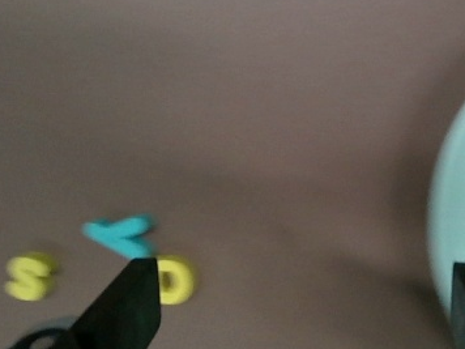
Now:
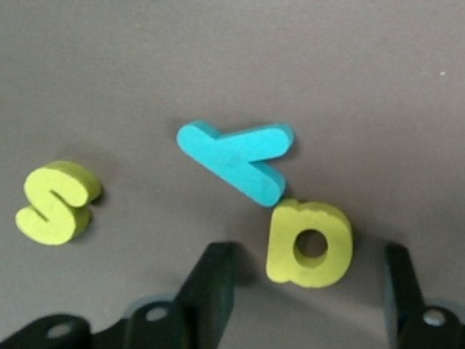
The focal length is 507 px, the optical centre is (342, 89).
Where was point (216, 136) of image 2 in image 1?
[106, 226]
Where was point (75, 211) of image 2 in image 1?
[43, 279]
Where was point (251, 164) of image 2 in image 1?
[126, 238]
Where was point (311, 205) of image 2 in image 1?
[166, 257]
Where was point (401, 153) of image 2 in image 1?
[210, 220]
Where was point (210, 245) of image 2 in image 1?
[117, 288]
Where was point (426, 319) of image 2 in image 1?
on the gripper
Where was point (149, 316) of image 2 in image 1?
on the gripper
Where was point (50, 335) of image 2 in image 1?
on the gripper
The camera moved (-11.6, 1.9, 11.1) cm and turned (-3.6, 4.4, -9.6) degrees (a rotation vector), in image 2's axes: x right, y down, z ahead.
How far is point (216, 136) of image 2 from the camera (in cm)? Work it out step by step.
In image 1: (106, 226)
Lens distortion: small
Corrected for the turn = (106, 226) rotated by (3.6, -4.4, 9.6) degrees = (43, 152)
Disparity in x = 43 - 216 = -173 px
Pixels from centre = 43 - 342 = -299 px
Depth = (focal length * move right - pixels from centre * move ahead) / disparity = (507 * (-11.6) - (-299) * 11.1) / (-173) = (-5881.2 - (-3318.9)) / (-173) = -2562.3 / (-173) = 14.8 cm
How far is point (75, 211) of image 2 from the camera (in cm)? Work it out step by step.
In image 1: (43, 279)
Lens distortion: small
Corrected for the turn = (43, 279) rotated by (3.6, -4.4, 9.6) degrees = (-32, 195)
Disparity in x = -32 - 75 = -107 px
Pixels from centre = -32 - 342 = -374 px
Depth = (focal length * move right - pixels from centre * move ahead) / disparity = (507 * (-11.6) - (-374) * 11.1) / (-107) = (-5881.2 - (-4151.4)) / (-107) = -1729.8 / (-107) = 16.2 cm
